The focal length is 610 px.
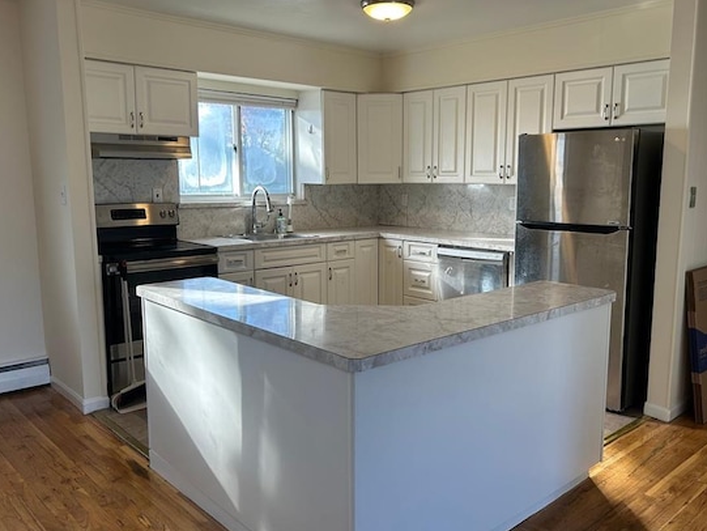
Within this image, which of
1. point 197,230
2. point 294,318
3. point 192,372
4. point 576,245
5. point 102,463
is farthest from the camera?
point 197,230

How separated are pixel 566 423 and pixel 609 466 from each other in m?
0.56

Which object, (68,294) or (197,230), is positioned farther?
(197,230)

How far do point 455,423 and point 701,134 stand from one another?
2.30 m

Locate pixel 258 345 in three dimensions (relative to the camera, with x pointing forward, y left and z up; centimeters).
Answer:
(198, 31, -26)

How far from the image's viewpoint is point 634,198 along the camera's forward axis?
3.25m

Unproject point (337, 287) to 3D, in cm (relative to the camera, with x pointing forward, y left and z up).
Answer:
(461, 12, -16)

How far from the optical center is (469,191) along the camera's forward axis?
4.90 metres

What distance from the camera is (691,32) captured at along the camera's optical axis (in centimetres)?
306

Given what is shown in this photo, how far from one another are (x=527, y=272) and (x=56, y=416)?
9.33ft

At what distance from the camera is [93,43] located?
11.2 ft

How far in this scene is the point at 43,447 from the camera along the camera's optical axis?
120 inches

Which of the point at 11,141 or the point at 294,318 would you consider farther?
the point at 11,141

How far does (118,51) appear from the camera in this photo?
3.52 m

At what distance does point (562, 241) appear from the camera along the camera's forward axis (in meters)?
3.50

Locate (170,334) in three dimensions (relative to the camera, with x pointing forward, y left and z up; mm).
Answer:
(2478, 741, -277)

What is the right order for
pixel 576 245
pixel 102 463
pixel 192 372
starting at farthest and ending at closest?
pixel 576 245, pixel 102 463, pixel 192 372

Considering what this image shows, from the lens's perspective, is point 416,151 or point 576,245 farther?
point 416,151

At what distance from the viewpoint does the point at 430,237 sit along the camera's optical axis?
14.7ft

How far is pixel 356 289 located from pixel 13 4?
289 cm

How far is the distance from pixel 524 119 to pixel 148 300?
278cm

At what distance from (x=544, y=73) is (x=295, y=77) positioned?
1.74 metres

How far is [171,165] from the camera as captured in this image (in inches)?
167
